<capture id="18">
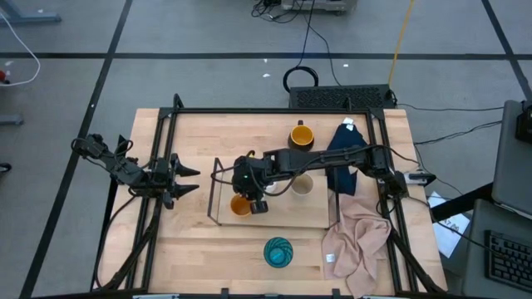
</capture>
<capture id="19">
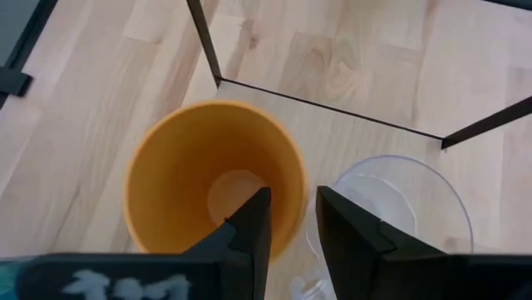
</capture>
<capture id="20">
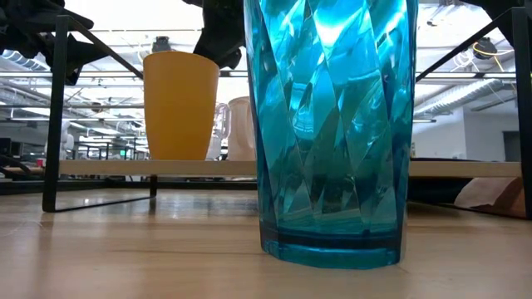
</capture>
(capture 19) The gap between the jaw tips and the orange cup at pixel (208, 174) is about 65 mm.
